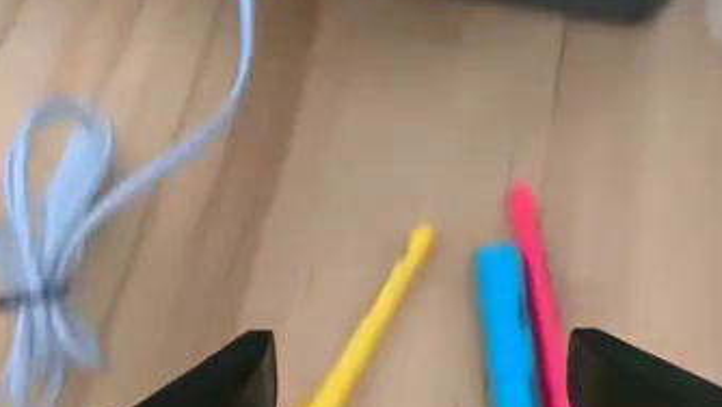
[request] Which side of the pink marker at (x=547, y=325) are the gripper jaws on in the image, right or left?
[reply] Left.
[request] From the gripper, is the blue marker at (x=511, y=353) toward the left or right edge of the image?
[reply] Right.
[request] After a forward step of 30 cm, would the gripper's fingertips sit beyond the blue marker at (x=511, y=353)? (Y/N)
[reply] Y.
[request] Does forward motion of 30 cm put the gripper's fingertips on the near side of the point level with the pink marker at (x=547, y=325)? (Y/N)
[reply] N.
